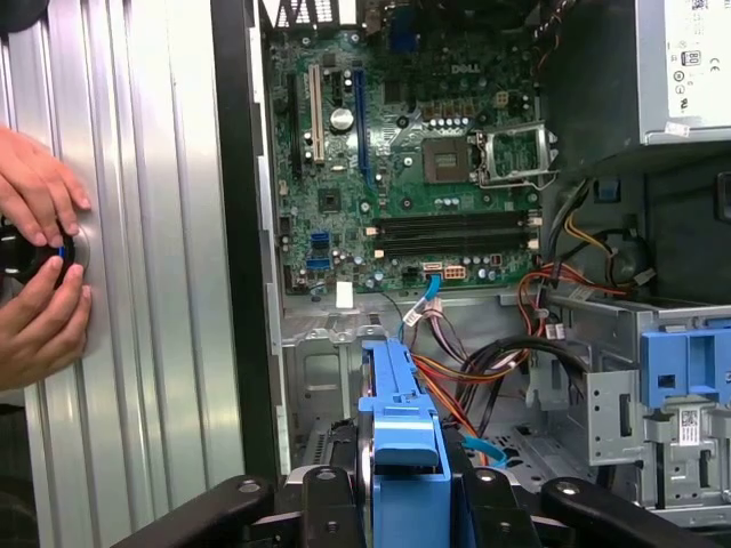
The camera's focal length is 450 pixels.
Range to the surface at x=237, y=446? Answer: Maybe 45 cm.
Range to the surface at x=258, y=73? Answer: Maybe 27 cm.
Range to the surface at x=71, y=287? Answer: Maybe 41 cm.
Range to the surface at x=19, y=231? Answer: Maybe 38 cm.
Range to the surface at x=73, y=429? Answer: Maybe 44 cm.
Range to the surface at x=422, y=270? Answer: Maybe 42 cm.
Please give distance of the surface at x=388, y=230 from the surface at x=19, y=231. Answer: Roughly 32 cm in a straight line.
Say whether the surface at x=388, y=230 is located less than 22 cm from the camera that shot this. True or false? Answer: false
